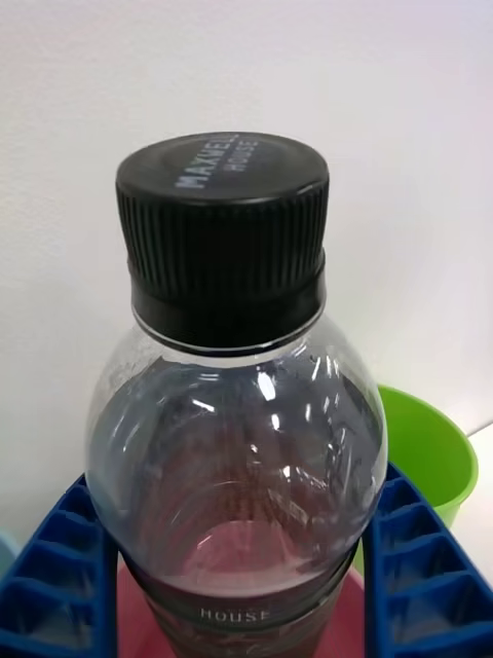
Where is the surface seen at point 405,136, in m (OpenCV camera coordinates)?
(0.135, -0.165, 0.338)

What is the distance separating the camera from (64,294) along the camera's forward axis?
24.4 cm

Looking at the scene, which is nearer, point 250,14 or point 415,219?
point 250,14

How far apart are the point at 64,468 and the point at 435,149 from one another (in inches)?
16.10

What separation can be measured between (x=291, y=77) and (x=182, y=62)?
7.8 cm

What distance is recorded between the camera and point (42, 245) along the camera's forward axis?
228 mm

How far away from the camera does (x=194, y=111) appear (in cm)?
24.3

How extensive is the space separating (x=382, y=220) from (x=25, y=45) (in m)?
0.288

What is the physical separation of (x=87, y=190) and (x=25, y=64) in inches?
2.48

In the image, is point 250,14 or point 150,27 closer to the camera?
point 150,27

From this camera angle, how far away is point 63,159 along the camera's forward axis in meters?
0.218

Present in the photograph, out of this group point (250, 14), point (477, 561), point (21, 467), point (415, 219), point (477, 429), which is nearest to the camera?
point (250, 14)

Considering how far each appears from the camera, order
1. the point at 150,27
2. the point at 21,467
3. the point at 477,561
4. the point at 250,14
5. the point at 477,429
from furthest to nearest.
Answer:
the point at 477,429 > the point at 477,561 > the point at 21,467 > the point at 250,14 > the point at 150,27

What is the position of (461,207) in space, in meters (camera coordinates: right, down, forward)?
(0.225, -0.129, 0.416)

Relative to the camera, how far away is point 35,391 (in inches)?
10.13

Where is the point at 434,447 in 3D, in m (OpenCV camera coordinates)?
(0.173, 0.106, 0.366)

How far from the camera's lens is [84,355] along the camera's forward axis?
26.6cm

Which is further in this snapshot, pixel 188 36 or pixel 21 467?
pixel 21 467

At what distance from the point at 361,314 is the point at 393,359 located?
9.6 cm

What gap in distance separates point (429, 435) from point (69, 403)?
31.3cm

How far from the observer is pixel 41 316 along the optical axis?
0.242 meters

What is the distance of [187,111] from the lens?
0.792 ft

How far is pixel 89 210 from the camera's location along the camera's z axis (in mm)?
234
